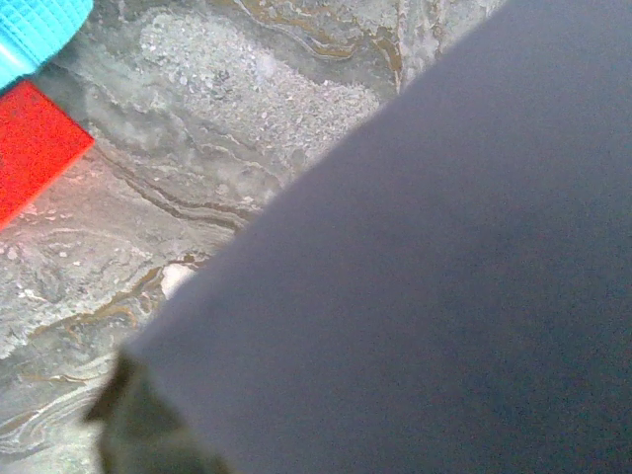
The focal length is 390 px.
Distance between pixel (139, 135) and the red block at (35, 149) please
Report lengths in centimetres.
5.1 cm.
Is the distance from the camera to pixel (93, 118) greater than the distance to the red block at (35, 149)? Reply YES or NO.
YES.
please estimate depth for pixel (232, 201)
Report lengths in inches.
8.5 in.
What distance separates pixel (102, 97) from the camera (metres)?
0.176 m.
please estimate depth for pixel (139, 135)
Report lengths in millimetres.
186 mm.
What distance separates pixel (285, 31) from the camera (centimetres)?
21.9 cm.
